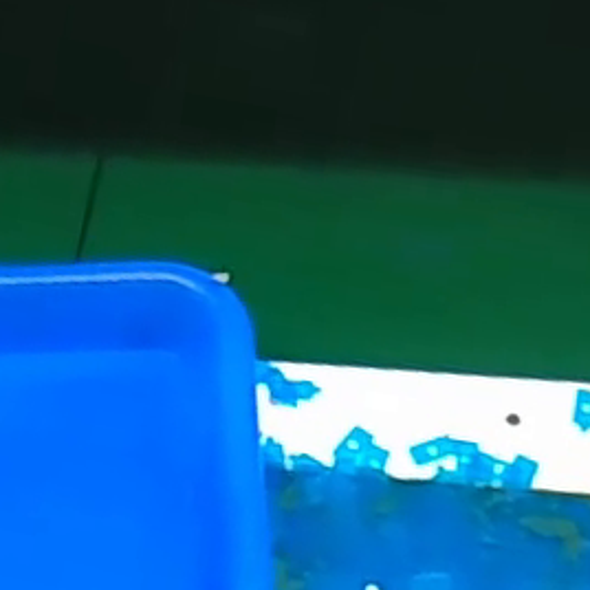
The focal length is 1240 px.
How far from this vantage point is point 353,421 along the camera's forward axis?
1.356 feet

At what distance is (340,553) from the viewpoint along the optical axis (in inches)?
15.11

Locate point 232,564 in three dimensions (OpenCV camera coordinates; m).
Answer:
(-0.018, 0.074, 0.357)

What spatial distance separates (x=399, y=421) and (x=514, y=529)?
4.8 centimetres

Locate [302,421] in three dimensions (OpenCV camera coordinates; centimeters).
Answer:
(0.2, 4.0, 41.3)

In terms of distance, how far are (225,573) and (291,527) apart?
0.120 feet

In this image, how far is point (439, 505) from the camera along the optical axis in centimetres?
39.7

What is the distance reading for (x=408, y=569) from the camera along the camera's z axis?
15.09 inches

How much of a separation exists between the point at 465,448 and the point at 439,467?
11 millimetres

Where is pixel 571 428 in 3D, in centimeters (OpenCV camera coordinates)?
(8.8, 4.2, 41.4)

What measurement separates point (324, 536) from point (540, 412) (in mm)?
84

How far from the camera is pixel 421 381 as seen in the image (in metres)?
0.425

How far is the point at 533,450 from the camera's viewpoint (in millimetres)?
408

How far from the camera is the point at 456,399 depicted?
0.420 meters

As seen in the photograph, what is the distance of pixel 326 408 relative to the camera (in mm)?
416

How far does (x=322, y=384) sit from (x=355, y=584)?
0.070 metres

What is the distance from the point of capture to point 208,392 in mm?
387
